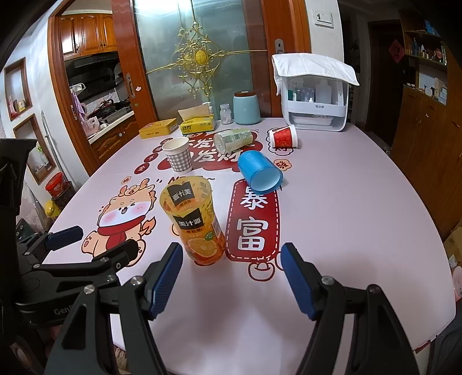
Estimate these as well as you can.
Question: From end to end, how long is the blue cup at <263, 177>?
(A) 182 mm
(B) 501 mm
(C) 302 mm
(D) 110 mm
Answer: (D)

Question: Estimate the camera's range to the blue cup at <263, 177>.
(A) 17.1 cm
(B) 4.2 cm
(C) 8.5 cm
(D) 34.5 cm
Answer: (D)

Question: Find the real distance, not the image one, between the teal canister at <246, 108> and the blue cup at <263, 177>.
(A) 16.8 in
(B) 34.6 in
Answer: (A)

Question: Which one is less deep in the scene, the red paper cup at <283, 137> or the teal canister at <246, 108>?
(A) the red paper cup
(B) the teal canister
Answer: (A)

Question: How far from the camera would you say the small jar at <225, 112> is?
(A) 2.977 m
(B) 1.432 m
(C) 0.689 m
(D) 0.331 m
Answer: (C)

